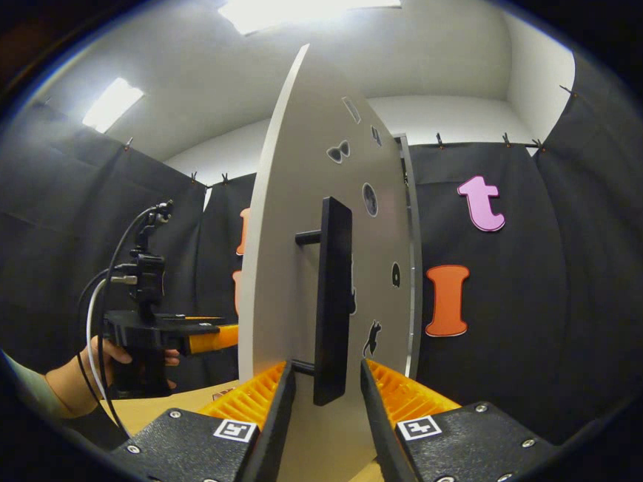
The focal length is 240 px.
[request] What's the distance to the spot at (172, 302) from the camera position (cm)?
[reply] The depth is 70.9 cm.
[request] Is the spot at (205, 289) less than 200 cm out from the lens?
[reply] Yes.
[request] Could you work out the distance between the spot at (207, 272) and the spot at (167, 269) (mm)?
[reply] Close to 181 mm.
